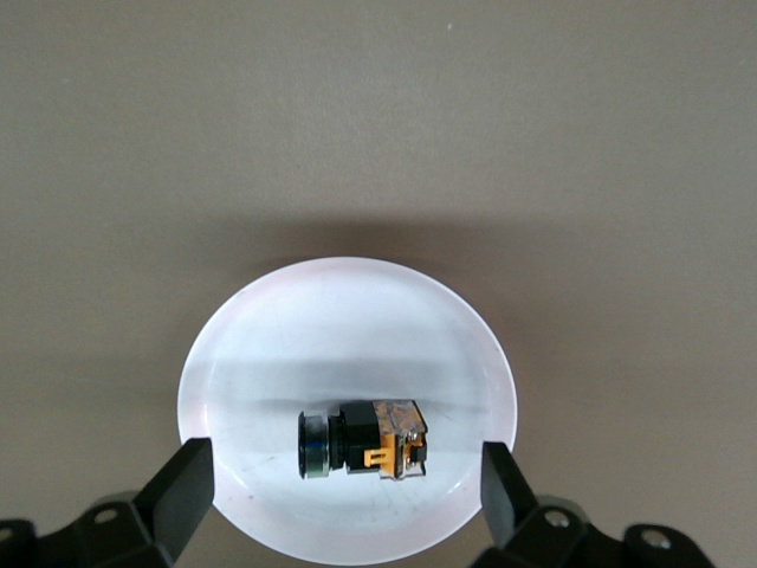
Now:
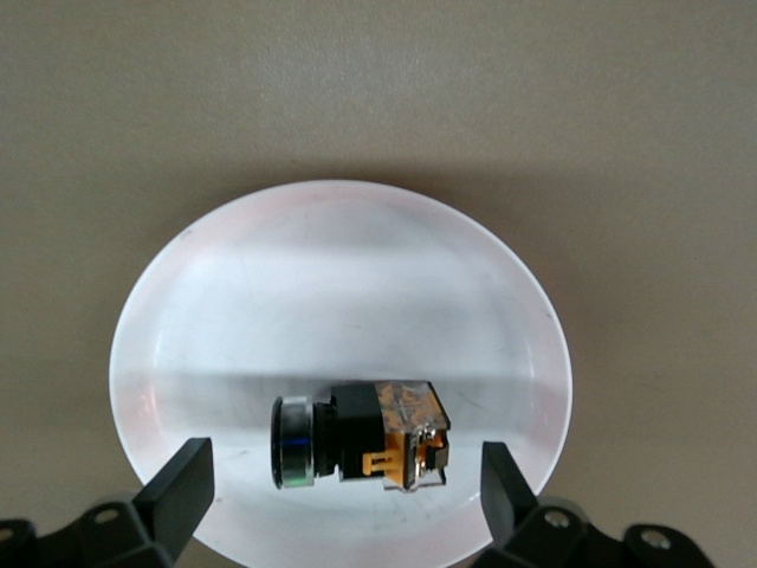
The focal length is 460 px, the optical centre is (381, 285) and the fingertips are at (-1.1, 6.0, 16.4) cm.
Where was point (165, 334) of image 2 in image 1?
[216, 365]
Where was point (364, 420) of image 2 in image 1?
[365, 426]
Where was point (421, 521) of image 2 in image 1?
[409, 512]
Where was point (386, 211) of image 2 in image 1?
[380, 276]
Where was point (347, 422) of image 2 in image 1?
[353, 428]
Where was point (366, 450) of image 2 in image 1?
[366, 448]
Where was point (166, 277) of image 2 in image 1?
[220, 326]
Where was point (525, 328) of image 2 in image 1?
[482, 359]
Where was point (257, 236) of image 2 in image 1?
[287, 293]
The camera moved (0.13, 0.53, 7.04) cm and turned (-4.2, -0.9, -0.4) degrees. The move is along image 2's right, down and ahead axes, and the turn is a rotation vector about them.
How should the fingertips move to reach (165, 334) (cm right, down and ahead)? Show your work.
Same point in image 1: (216, 365)
Lens distortion: small
Without the rotation = (216, 365) rotated by (4.2, 0.9, 0.4) degrees = (225, 329)
Parallax in x = 225 - 165 = 60 px
Pixels from centre = 225 - 381 = -156 px
Depth = (focal length * move right - pixels from centre * move ahead) / parallax = (460 * 0.13 - (-156) * 7.04) / 60 = (59.8 - (-1098.24)) / 60 = 1158.04 / 60 = 19.3 cm
Right of the camera = (x - centre x) * depth / focal length = (165 - 381) * 19.3 / 460 = -9.1 cm
Down from the camera = (y - centre y) * depth / focal length = (334 - 285) * 19.3 / 460 = 2.1 cm
From the fingertips = (right, down, depth) - fingertips = (-9.1, 2.1, 19.3) - (-1.1, 6.0, 16.4) = (-8.0, -3.9, 2.9) cm
Is that point where the fingertips would close? no
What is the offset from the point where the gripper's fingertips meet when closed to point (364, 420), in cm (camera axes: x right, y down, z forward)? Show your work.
Same point in image 1: (365, 426)
Lens distortion: small
Without the rotation = (365, 426) rotated by (4.2, 0.9, 0.4) degrees = (372, 390)
Parallax in y = 390 - 420 = -30 px
Pixels from centre = 390 - 285 = 105 px
Depth = (focal length * move down - pixels from centre * move ahead) / parallax = (460 * 0.53 - 105 * 7.04) / (-30) = (243.8 - 739.2) / (-30) = -495.4 / (-30) = 16.5 cm
Right of the camera = (x - centre x) * depth / focal length = (364 - 381) * 16.5 / 460 = -0.6 cm
Down from the camera = (y - centre y) * depth / focal length = (420 - 285) * 16.5 / 460 = 4.8 cm
From the fingertips = (right, down, depth) - fingertips = (-0.6, 4.8, 16.5) - (-1.1, 6.0, 16.4) = (0.5, -1.2, 0.1) cm
Is that point where the fingertips would close? maybe
